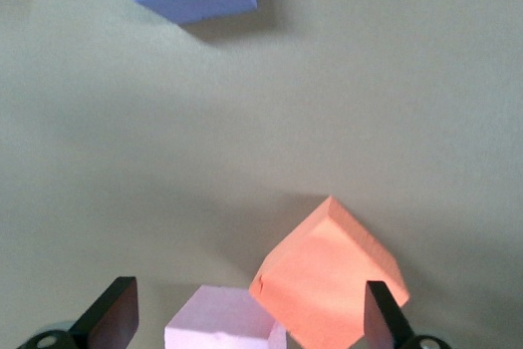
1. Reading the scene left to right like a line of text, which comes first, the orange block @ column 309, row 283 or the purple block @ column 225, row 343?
The purple block.
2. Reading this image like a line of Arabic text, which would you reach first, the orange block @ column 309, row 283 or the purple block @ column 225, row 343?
The orange block.
